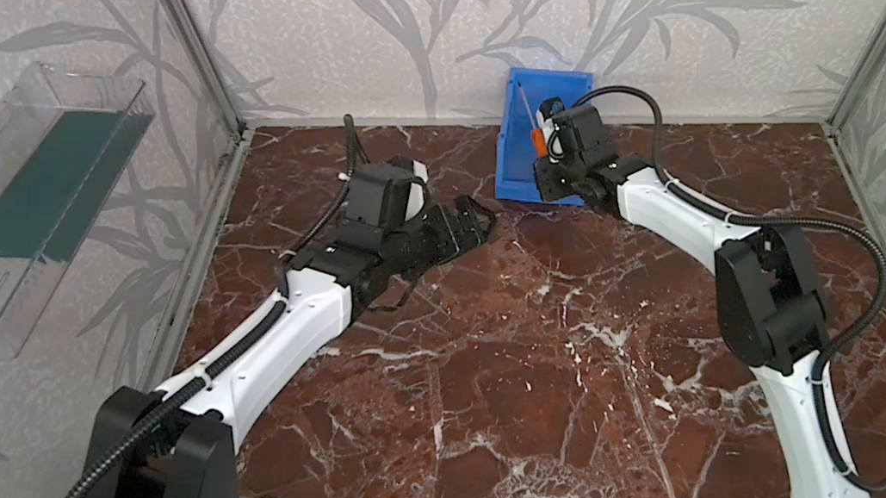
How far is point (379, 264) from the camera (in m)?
0.640
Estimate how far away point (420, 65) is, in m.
1.180
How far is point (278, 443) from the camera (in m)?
0.855
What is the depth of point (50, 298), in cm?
62.4
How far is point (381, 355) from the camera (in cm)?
93.7
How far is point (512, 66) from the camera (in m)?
1.187
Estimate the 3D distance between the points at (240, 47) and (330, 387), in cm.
62.3
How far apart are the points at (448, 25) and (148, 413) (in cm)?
82.3
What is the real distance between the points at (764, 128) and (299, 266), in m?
0.959
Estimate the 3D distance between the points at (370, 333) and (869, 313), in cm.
66.8
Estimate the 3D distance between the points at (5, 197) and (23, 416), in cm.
26.4
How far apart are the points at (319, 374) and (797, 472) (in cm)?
63.4
